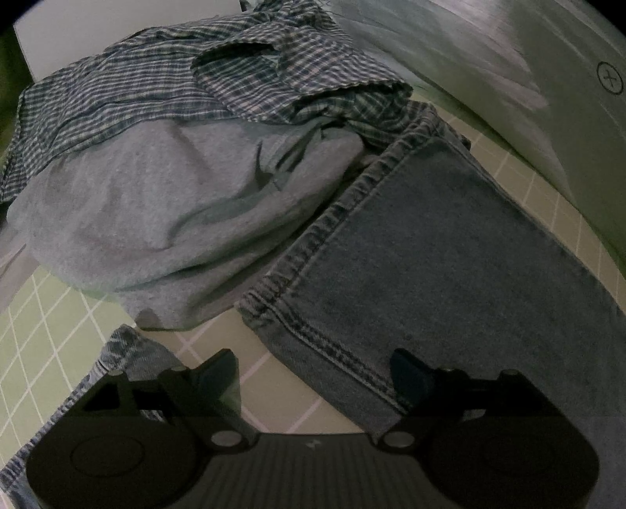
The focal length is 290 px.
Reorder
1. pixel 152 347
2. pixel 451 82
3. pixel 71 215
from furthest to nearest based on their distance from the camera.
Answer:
pixel 451 82
pixel 71 215
pixel 152 347

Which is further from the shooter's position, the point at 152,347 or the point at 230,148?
the point at 230,148

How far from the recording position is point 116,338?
0.128 metres

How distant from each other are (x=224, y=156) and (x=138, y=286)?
0.101 m

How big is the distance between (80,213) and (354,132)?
0.219 metres

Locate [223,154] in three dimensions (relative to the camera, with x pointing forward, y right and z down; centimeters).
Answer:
(17.4, -6.1, -8.4)

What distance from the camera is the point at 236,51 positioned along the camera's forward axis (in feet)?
0.618

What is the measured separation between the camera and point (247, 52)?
189 mm

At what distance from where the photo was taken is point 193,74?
187mm

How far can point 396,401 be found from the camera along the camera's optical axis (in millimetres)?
138

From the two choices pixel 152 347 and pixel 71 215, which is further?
pixel 71 215

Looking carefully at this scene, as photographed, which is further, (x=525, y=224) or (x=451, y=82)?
(x=451, y=82)

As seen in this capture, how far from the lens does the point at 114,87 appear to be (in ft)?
0.550

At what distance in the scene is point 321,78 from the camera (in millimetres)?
170

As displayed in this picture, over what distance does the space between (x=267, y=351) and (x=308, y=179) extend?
0.103 m

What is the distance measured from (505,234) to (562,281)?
0.220 feet

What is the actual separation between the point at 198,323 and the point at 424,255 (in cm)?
14.3

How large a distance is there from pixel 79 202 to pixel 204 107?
12.5cm

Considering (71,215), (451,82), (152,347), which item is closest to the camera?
(152,347)

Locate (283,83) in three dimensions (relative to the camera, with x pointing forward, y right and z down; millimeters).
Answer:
(175, -23, -142)

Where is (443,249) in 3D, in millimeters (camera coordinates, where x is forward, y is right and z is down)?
(173, 82, -20)

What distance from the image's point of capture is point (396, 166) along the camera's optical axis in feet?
0.610

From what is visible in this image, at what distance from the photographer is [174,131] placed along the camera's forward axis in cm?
17.6
